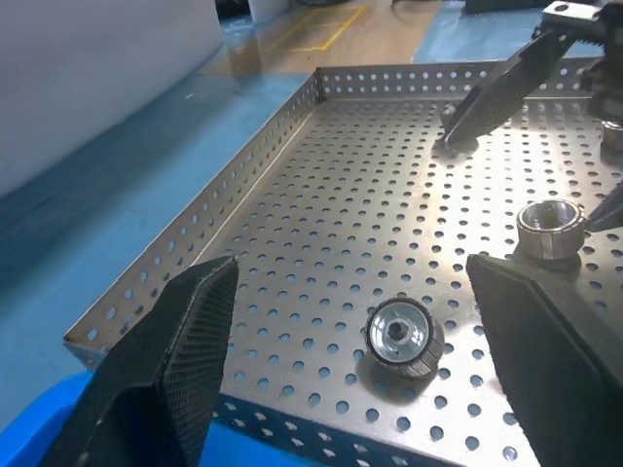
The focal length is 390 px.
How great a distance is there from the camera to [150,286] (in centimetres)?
24.9

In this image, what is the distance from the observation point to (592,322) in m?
0.066

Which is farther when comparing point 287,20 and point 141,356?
point 287,20

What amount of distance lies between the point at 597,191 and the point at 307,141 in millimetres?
256

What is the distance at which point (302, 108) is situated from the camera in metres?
0.429

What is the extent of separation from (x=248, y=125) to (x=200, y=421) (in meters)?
0.415

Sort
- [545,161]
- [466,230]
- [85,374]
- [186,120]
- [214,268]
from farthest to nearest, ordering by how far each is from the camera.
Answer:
[186,120] → [545,161] → [466,230] → [85,374] → [214,268]

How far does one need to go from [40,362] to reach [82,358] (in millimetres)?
57

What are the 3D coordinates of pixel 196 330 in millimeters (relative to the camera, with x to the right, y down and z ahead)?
(-21, 17, 73)

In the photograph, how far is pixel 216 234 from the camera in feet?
1.000

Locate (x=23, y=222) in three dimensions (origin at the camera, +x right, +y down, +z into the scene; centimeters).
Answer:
(-27.1, -1.8, 36.3)

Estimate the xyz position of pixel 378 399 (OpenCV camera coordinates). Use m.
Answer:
(0.035, 0.078, 0.185)

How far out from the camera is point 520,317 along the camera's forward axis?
0.078 metres

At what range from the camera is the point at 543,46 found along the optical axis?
0.174m

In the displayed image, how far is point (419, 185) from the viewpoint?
1.016 feet

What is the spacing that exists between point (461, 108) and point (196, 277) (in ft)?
0.530

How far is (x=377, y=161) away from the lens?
13.63 inches

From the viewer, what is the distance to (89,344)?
0.211 meters

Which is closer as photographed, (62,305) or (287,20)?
(62,305)

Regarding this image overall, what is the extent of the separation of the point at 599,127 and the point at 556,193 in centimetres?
11.1

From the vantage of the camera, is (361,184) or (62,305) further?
(361,184)

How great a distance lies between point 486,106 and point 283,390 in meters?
0.177

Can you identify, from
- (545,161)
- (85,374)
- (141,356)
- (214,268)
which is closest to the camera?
(141,356)
